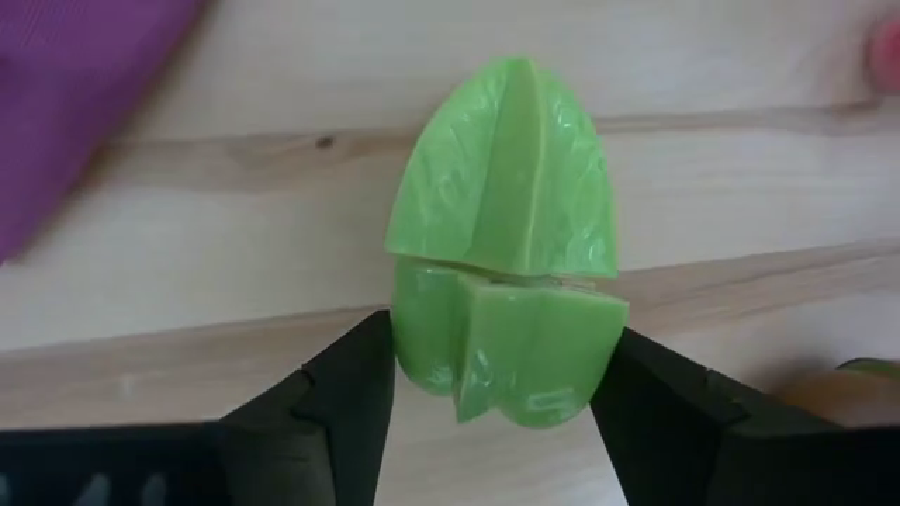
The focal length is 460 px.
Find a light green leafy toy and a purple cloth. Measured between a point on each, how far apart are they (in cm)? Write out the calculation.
Light green leafy toy: pixel (504, 217), depth: about 8.5 cm
Purple cloth: pixel (86, 48), depth: about 9.0 cm
Offset across the image: about 9.0 cm
Depth offset = 9.0 - 8.5 = 0.5 cm
Straight-line distance = sqrt(offset across the image^2 + depth offset^2) = sqrt(9.0^2 + 0.5^2) = 9.0 cm
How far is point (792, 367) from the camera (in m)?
0.167
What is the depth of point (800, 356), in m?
0.167
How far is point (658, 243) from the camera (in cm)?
14.3
